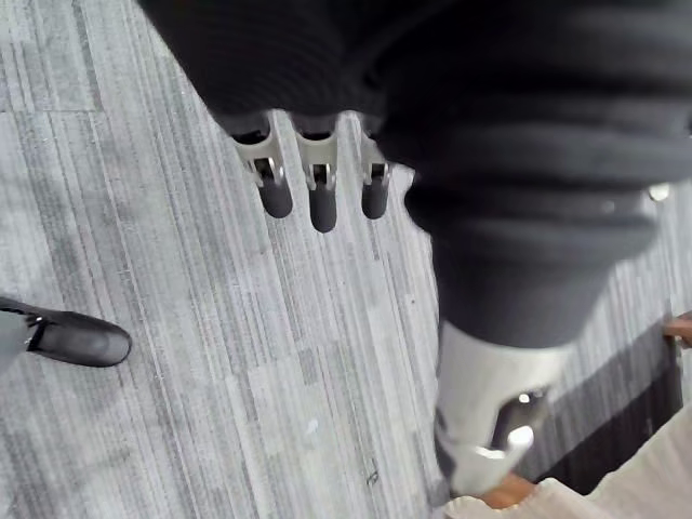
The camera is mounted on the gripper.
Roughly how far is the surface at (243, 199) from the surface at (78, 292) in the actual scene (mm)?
290 millimetres

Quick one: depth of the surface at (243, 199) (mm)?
611 millimetres

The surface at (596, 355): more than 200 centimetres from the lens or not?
Nope

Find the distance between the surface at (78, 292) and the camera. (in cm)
49.5 centimetres

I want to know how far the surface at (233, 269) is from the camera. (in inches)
23.6 inches

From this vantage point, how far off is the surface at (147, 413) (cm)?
53.3 centimetres

